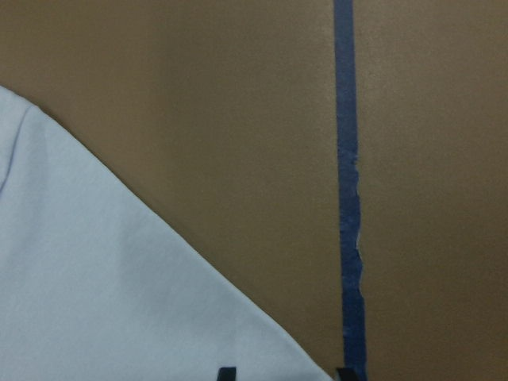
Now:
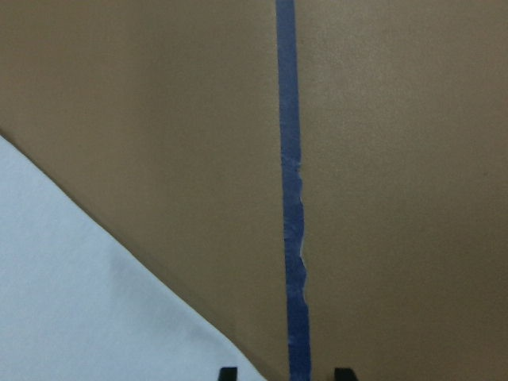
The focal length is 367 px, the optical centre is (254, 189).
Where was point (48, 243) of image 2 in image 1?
[104, 228]
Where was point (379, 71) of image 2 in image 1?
[438, 66]
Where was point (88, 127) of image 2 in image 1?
[143, 115]
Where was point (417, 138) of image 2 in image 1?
[477, 134]
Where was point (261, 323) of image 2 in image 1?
[316, 313]
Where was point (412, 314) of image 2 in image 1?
[470, 309]
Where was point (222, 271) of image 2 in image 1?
[277, 261]
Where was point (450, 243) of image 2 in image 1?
out of view
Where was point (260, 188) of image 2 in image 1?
[316, 180]
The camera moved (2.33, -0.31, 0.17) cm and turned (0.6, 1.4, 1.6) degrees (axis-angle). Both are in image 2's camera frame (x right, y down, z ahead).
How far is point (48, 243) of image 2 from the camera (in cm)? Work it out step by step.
In image 1: (104, 228)
Lens distortion: small
Corrected for the turn = (104, 228) rotated by (-0.6, -1.4, -1.6) degrees = (94, 237)
Parallax in x = 94 - 48 = 46 px
Pixels from centre = 94 - 254 = -160 px
Depth = (focal length * move right - pixels from centre * move ahead) / parallax = (367 * 2.33 - (-160) * 0.17) / 46 = (855.11 - (-27.2)) / 46 = 882.31 / 46 = 19.2 cm
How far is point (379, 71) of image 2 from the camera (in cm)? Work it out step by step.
In image 1: (438, 66)
Lens distortion: small
Corrected for the turn = (438, 66) rotated by (-0.6, -1.4, -1.6) degrees = (423, 67)
Parallax in x = 423 - 379 = 44 px
Pixels from centre = 423 - 254 = 169 px
Depth = (focal length * move right - pixels from centre * move ahead) / parallax = (367 * 2.33 - 169 * 0.17) / 44 = (855.11 - 28.73) / 44 = 826.38 / 44 = 18.8 cm
